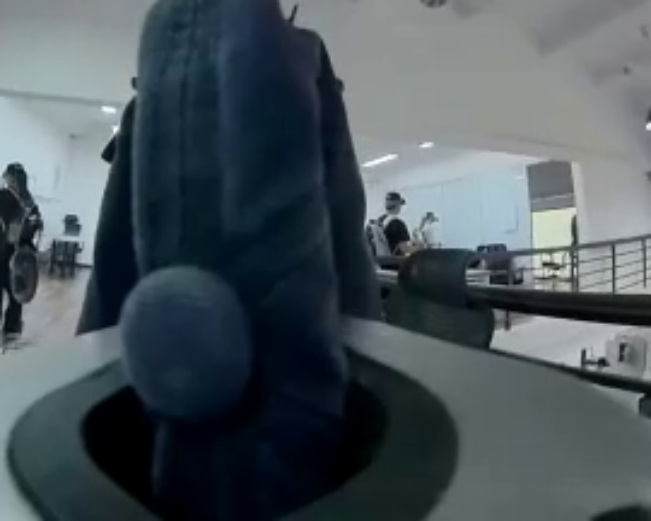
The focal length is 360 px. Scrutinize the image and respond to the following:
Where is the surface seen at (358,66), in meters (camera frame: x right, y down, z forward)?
(0.381, -1.811, 3.186)

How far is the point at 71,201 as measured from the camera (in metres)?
4.283

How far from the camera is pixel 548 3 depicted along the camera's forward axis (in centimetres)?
307.5

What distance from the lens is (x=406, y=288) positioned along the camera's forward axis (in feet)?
4.504

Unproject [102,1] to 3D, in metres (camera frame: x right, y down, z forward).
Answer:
(-1.851, -2.092, 2.122)

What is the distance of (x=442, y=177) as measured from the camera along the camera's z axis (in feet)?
18.564

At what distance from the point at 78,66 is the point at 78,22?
41.4 cm

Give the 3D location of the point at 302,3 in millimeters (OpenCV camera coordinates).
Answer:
(-122, -2388, 2872)

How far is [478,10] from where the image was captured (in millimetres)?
3261

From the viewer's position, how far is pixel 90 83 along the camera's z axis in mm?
2242

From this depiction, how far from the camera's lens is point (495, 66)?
374.5 cm

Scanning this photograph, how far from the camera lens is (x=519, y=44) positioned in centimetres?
382.9

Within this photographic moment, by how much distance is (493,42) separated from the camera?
3.695 meters

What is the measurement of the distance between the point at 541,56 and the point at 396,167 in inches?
102.90
